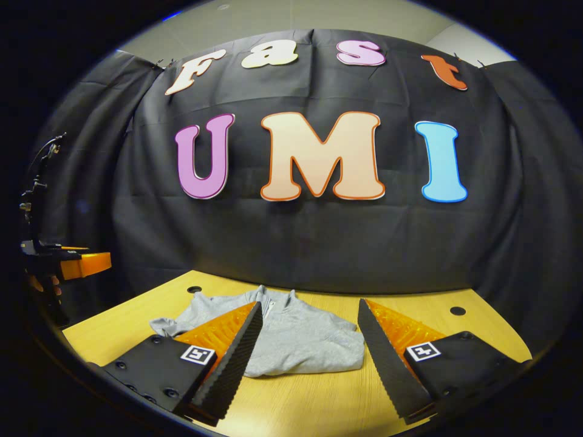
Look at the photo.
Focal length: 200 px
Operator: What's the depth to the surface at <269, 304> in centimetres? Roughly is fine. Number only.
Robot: 48
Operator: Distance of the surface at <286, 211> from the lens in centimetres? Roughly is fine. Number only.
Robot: 58
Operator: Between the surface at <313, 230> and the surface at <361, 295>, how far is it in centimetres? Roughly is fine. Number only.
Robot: 28
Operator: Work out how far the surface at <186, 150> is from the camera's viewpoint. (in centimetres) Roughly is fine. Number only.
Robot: 59
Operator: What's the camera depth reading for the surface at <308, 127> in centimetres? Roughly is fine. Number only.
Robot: 54
